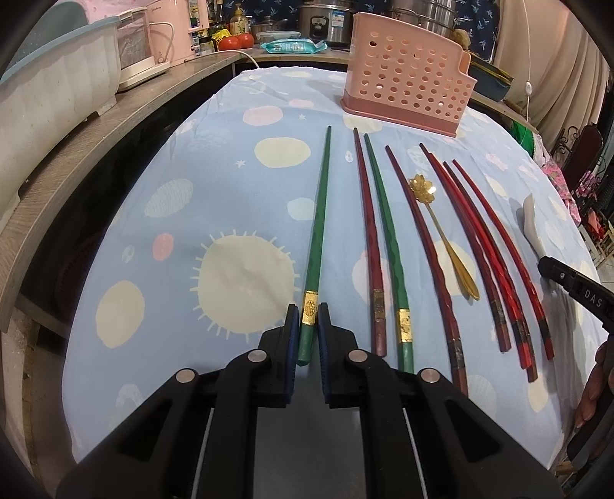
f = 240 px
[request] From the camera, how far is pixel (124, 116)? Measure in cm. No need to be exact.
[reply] 20
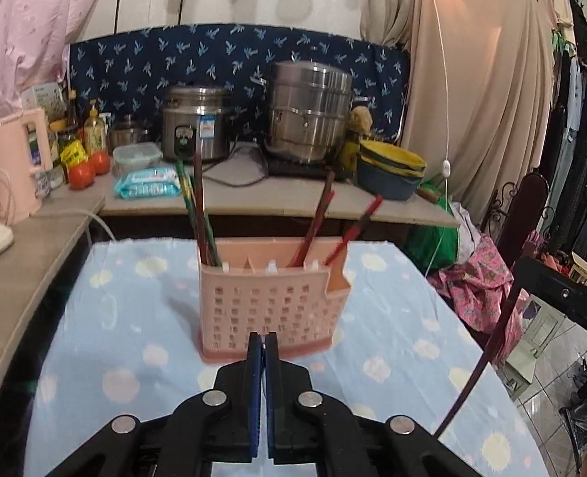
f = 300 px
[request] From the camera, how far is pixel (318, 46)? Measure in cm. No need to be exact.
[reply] 103
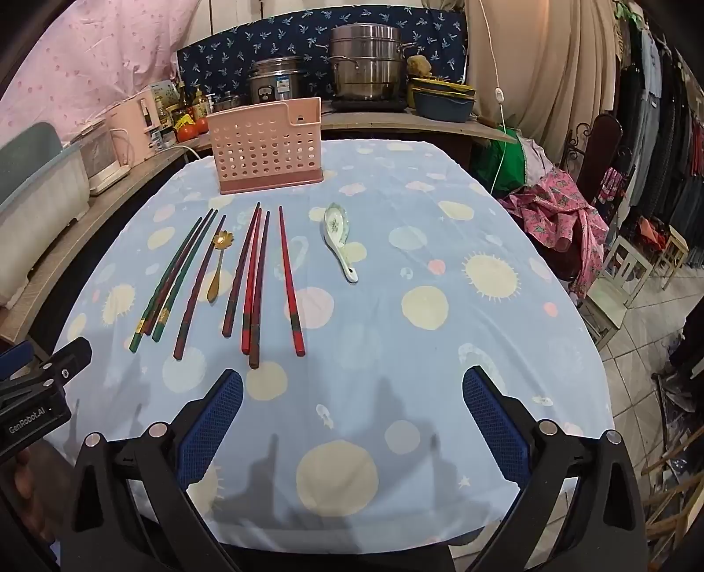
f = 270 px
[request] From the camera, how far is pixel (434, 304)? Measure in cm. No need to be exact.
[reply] 25
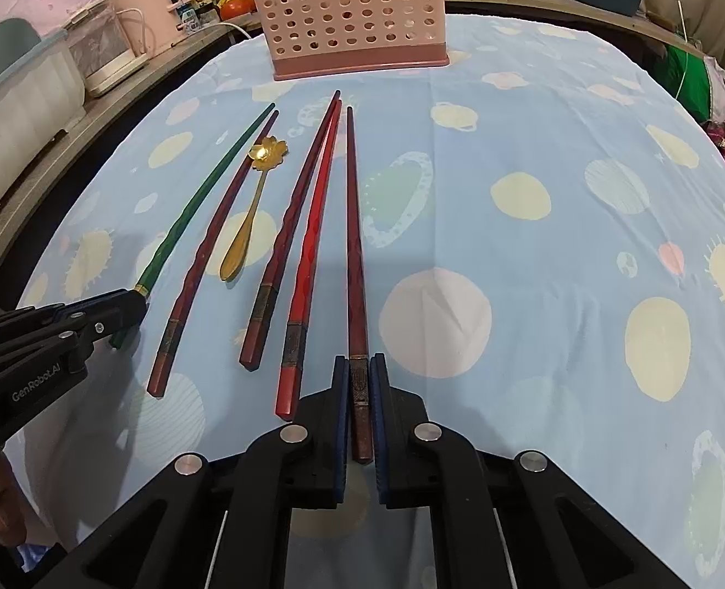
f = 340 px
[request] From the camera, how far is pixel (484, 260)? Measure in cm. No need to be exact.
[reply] 15
